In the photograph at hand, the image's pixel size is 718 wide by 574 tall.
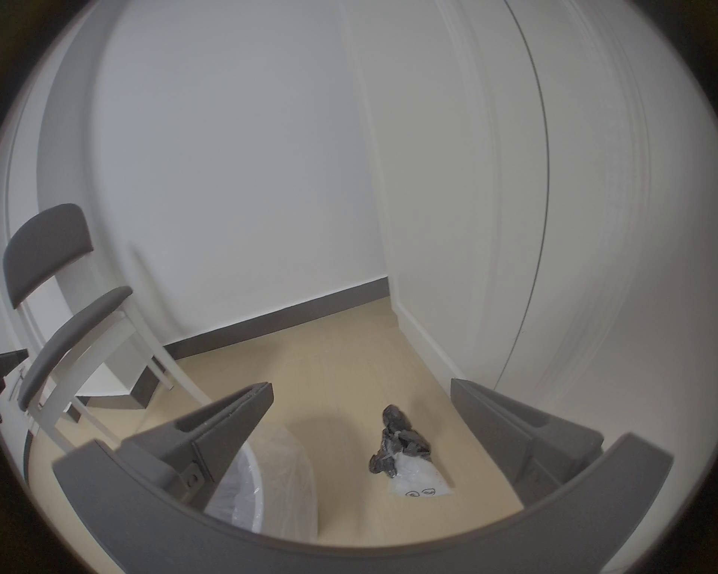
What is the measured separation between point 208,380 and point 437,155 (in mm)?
908

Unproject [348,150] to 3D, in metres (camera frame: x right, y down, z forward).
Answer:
(-0.032, -0.450, 0.557)

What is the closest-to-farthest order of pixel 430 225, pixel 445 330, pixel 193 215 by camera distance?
1. pixel 430 225
2. pixel 445 330
3. pixel 193 215

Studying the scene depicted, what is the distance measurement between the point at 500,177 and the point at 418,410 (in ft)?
1.53

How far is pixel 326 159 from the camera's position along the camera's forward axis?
554 mm

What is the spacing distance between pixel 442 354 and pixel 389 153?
40.3cm

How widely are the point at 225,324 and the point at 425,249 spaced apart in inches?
31.33

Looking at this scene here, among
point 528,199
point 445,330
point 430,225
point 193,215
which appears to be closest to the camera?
point 528,199

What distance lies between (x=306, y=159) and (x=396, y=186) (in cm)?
37.9

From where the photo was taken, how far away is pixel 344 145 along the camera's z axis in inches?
21.46

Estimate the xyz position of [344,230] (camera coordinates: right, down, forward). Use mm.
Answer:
(-51, -202, 675)

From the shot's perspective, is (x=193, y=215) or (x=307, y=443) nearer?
(x=307, y=443)

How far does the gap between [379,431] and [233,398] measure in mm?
423

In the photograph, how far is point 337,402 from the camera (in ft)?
1.49

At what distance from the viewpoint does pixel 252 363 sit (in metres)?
0.62

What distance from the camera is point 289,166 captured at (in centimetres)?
53.3

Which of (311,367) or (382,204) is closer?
(382,204)

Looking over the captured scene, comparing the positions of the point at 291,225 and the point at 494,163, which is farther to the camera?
the point at 291,225

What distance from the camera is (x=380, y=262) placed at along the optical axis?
0.77 m

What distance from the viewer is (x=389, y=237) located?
44.5 cm

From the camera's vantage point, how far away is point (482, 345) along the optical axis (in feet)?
0.76

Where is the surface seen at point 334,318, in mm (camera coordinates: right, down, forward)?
(-95, 128, 776)

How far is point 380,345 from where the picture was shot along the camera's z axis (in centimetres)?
60.7
